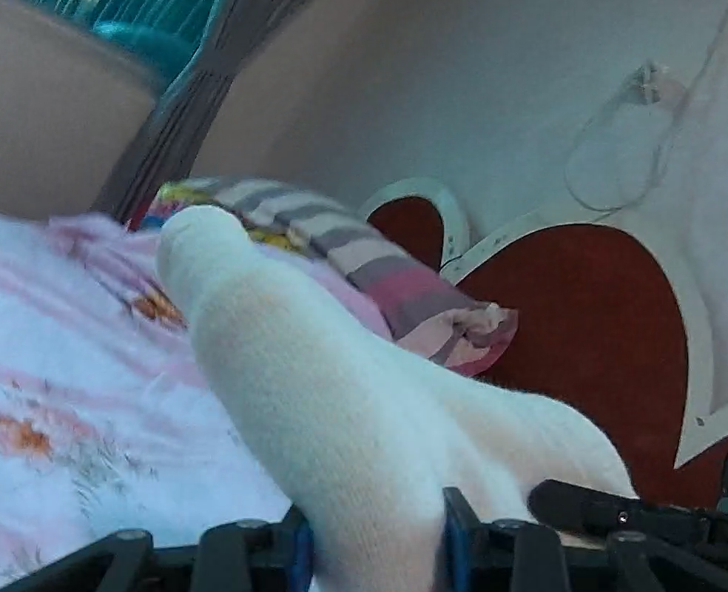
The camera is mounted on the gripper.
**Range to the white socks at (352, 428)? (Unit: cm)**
Roughly 12.6 cm from the viewpoint.

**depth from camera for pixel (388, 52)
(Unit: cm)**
The camera is 181.5 cm from pixel (388, 52).

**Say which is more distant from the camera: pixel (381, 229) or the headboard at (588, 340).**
It's pixel (381, 229).

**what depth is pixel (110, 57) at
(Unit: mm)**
Approximately 1514 mm.

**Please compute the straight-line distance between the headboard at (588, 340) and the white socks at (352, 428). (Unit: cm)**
Close to 102.9 cm.

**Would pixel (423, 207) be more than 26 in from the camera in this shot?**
yes

